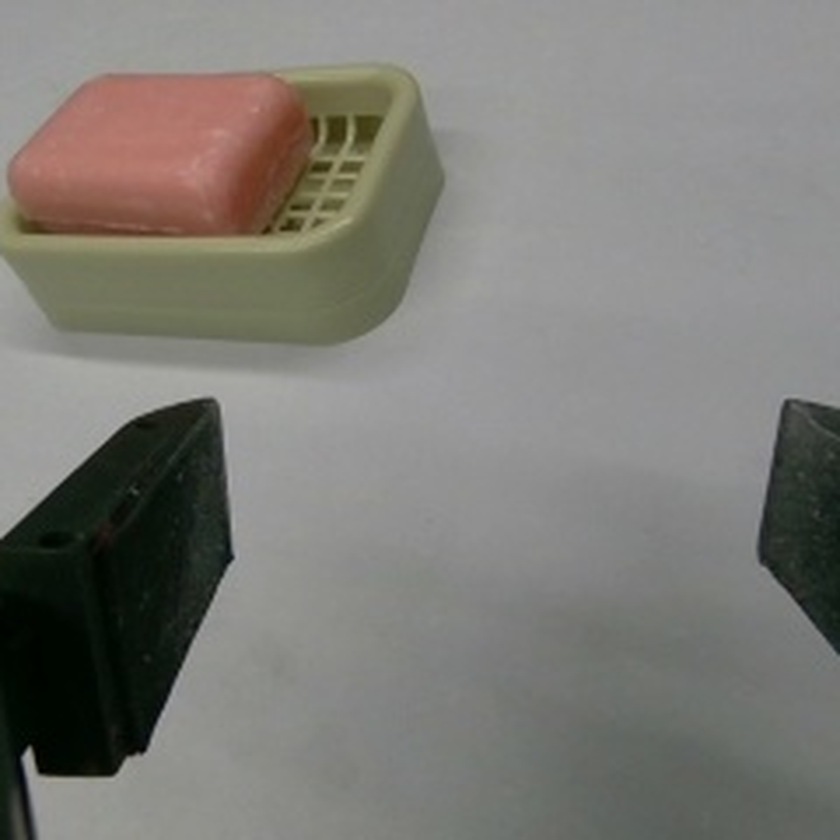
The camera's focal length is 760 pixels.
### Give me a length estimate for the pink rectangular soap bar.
roughly 0.083 m

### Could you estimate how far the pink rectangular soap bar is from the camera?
roughly 0.202 m

